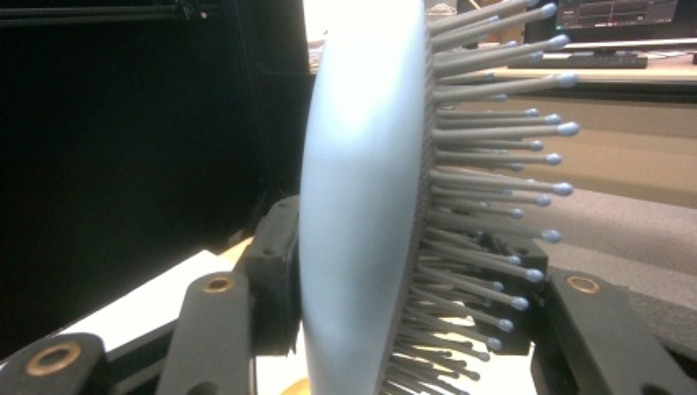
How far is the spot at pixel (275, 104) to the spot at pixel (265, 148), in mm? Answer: roughly 193 millimeters
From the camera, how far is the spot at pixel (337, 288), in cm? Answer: About 6.4 centimeters from the camera.
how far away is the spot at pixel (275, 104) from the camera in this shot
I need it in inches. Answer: Maybe 53.4 inches.
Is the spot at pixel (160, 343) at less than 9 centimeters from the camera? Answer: Yes
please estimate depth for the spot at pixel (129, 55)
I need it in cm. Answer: Its depth is about 107.2 centimeters.
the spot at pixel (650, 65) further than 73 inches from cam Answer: No
